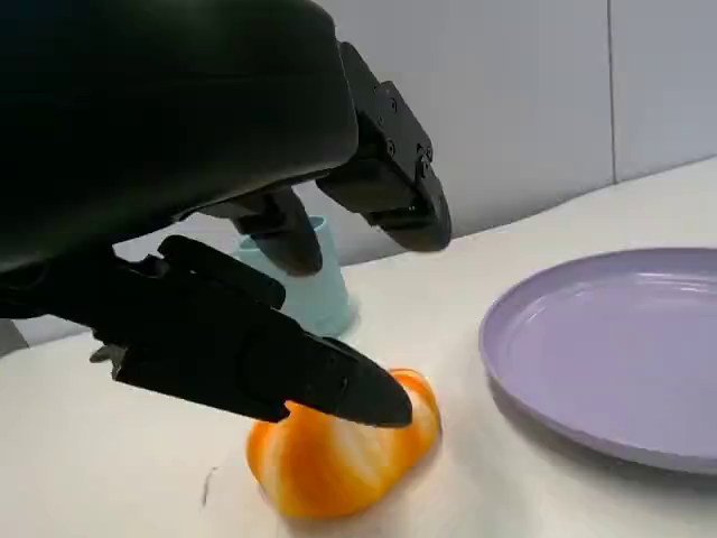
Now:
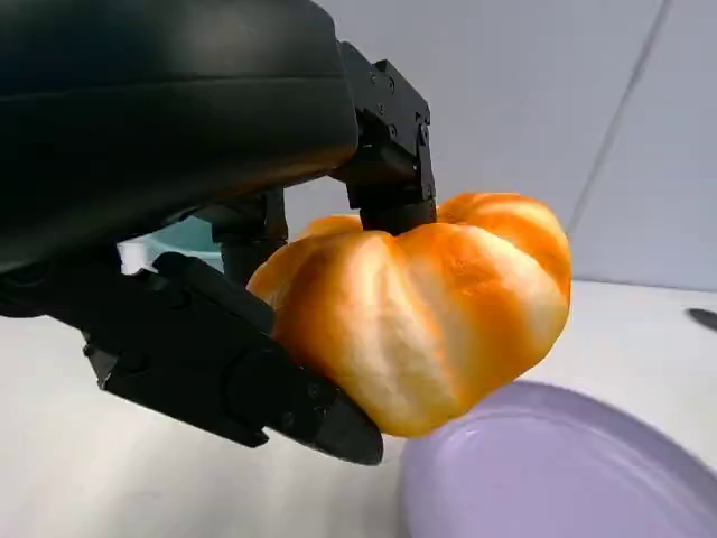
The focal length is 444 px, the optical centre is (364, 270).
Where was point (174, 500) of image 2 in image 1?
hidden
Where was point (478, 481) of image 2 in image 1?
[545, 343]
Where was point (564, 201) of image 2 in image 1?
[577, 107]
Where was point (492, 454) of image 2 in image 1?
[555, 323]
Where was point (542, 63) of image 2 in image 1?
out of view
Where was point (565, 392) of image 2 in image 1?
[616, 256]
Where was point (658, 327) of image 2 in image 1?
out of view
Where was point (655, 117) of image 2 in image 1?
out of view
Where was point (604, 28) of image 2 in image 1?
out of view
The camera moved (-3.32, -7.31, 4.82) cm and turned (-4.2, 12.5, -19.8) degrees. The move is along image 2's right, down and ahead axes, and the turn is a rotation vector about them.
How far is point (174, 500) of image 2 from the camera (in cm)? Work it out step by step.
In image 1: hidden, so can't triangulate
Estimated depth ≈ 22.7 cm
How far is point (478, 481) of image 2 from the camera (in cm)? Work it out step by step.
In image 1: (545, 343)
Lens distortion: small
Without the rotation = (545, 343) rotated by (4.2, -12.5, 19.8) degrees = (413, 344)
Disparity in y = 344 − 481 = -137 px
Pixels from centre = 344 − 270 = 74 px
Depth = (focal length × move down − pixels from centre × move ahead) ÷ disparity = (444 × (-7.31) − 74 × 4.82) ÷ (-137) = (-3245.64 − 356.68) ÷ (-137) = -3602.32 ÷ (-137) = 26.3 cm
